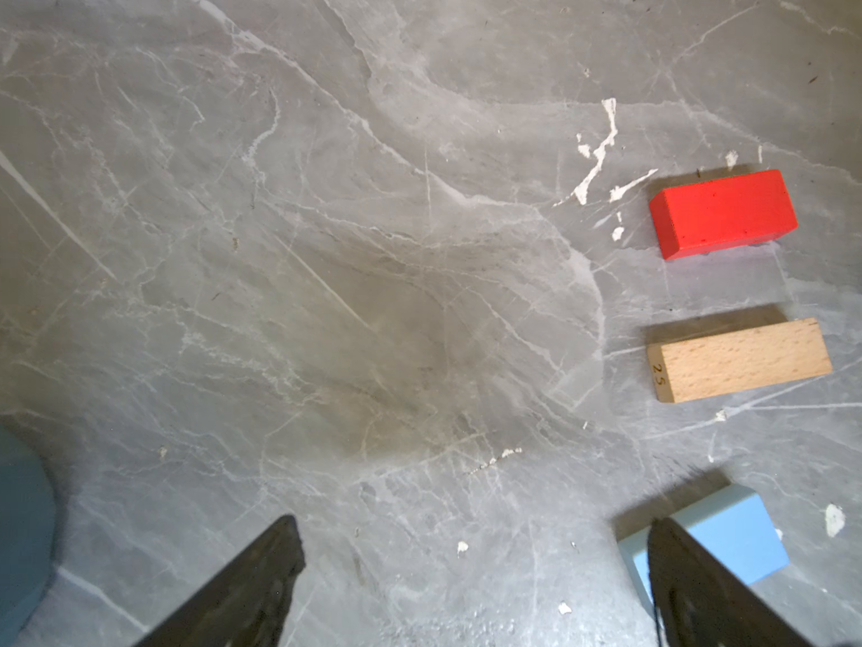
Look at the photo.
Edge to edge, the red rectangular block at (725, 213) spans 3 cm.
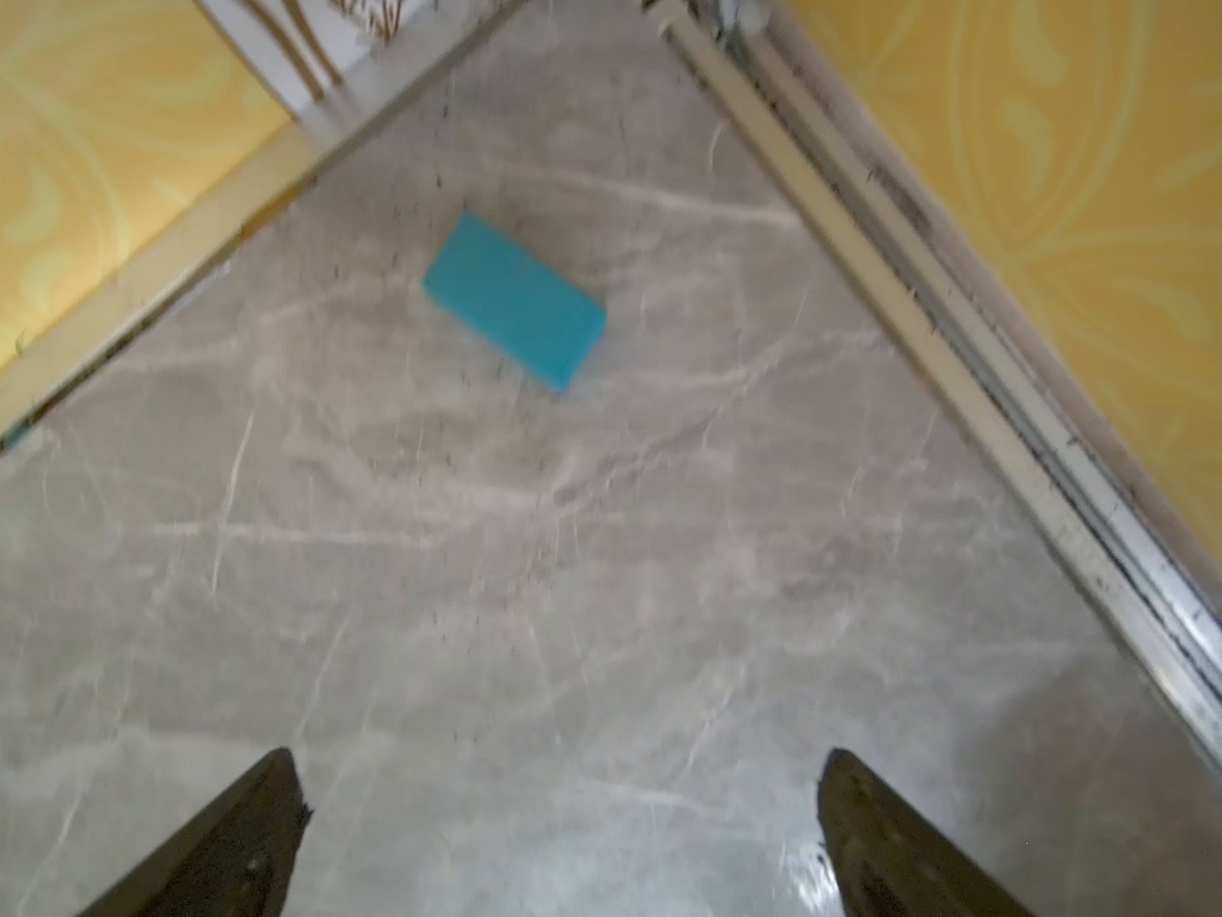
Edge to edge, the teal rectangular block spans 3 cm.
